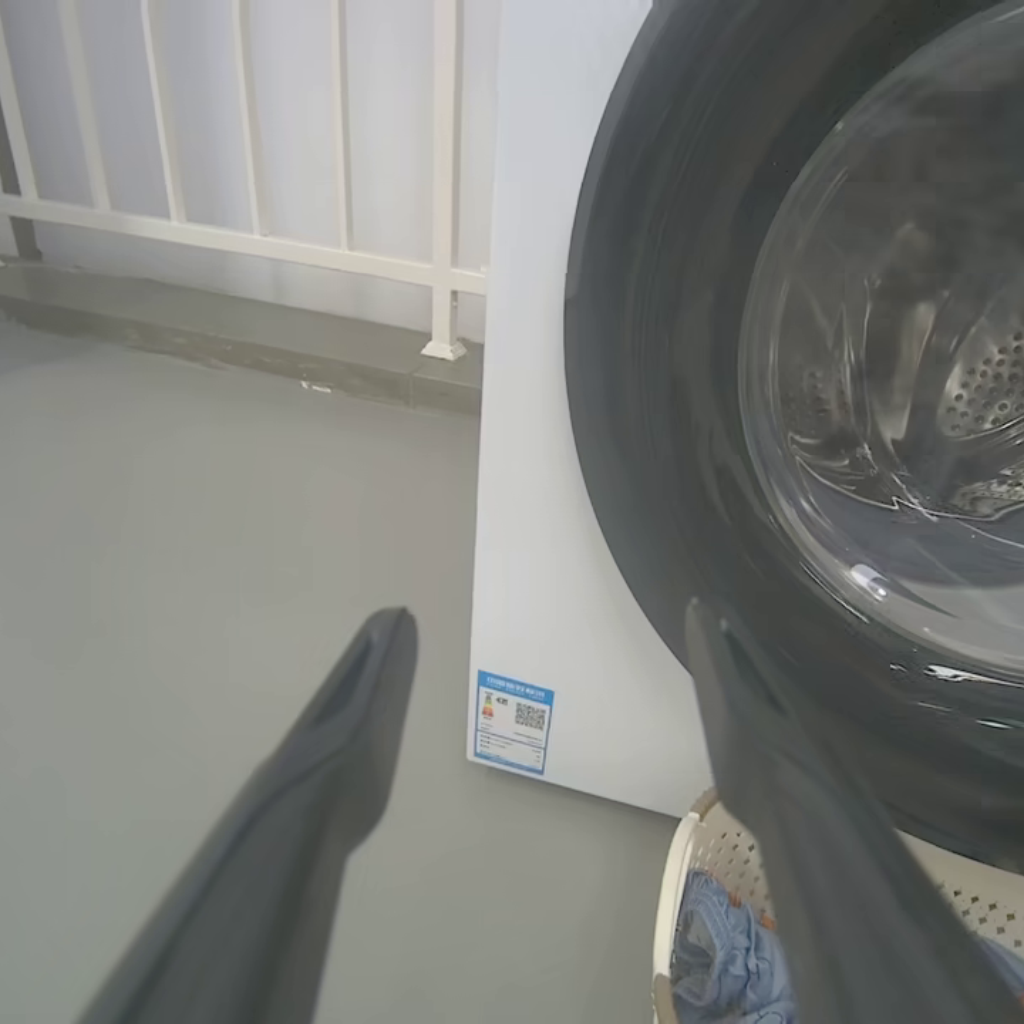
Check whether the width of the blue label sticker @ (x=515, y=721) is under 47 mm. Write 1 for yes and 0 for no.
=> 0
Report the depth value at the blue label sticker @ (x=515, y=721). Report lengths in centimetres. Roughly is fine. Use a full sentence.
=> The estimated depth of the blue label sticker @ (x=515, y=721) from the camera is 60 cm.
